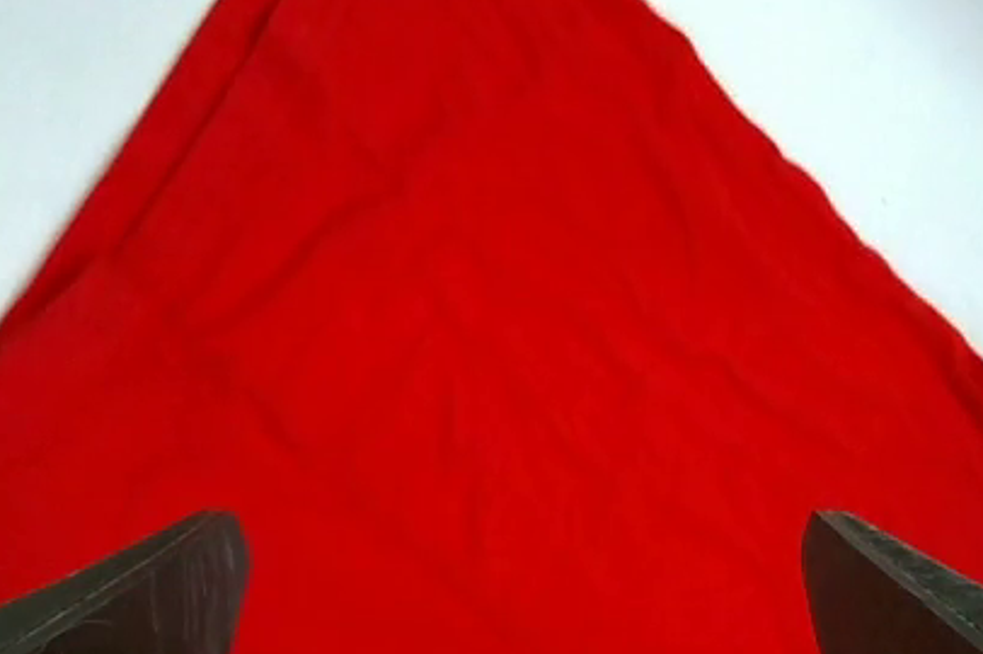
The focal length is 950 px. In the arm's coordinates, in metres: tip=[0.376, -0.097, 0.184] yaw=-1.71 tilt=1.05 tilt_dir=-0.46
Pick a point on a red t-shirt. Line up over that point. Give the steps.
Red t-shirt: pixel (444, 287)
Where the gripper would land: (275, 519)
Gap right in the image: about 0.057 m
Gap up in the image: about 0.080 m
Image right, in the arm's axes = (cos(yaw), sin(yaw)) = (cos(-1.71), sin(-1.71)) = (-0.139, -0.990)
Image up, in the arm's axes = (-sin(yaw), cos(yaw)) = (0.990, -0.139)
Move = gap right * image right + gap up * image up = 0.057 * (-0.139, -0.990) + 0.080 * (0.990, -0.139) = (0.071, -0.068) m
Goal = tip + move = (0.376, -0.097) + (0.071, -0.068) = (0.447, -0.165) m
Distance to move = sqrt(0.071^2 + (-0.068)^2) = 0.098 m
Lined up to begin with (within 0.02 m)? 0.098 >= 0.02, so no
